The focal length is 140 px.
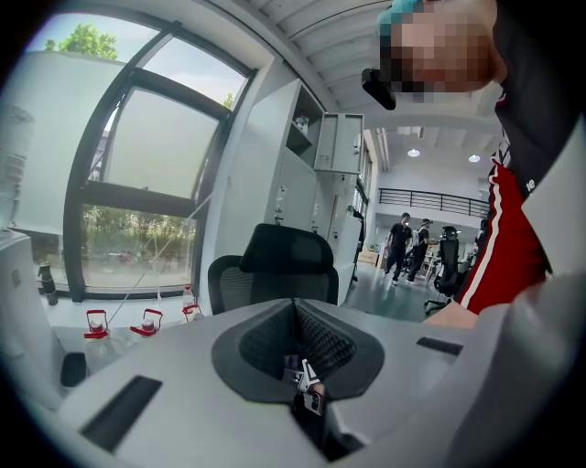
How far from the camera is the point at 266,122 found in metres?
0.614

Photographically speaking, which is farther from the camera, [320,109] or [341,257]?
[341,257]

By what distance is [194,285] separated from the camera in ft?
3.245

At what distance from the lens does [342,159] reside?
28.00 inches

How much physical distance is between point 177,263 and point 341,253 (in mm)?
1507

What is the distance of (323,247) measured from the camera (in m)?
0.581

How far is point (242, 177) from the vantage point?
26.47 inches

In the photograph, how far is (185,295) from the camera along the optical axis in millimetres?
743

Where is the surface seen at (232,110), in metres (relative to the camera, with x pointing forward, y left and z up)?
(0.924, 0.546, 1.075)

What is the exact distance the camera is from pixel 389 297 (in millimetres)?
1948

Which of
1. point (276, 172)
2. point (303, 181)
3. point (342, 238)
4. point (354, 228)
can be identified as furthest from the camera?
point (354, 228)

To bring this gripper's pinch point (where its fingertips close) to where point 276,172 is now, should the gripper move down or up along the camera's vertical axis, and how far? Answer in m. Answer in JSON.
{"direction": "up", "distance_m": 0.298}

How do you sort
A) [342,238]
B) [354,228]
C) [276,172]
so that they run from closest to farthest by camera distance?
[276,172] < [342,238] < [354,228]

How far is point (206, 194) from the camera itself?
0.958m

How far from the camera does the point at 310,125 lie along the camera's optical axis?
82.3 cm

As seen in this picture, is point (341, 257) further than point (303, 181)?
Yes

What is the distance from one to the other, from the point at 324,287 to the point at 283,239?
29.5cm

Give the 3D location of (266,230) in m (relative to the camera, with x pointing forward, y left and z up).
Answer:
(0.484, 0.097, 0.005)

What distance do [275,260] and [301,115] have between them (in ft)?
3.008

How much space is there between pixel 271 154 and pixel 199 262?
1007 millimetres

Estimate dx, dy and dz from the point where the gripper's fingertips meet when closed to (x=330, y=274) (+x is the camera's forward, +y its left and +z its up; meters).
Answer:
(0.507, -0.158, -0.145)

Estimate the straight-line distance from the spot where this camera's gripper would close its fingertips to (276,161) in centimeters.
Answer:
54.5

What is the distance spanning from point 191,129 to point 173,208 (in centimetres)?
66.5

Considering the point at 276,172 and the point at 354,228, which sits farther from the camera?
the point at 354,228

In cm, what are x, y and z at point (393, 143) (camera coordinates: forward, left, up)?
(448.1, -412.8, 373.5)

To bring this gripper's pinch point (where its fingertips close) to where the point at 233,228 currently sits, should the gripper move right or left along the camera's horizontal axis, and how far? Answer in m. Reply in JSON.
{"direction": "left", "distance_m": 0.312}

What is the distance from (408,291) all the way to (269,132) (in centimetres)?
345.4
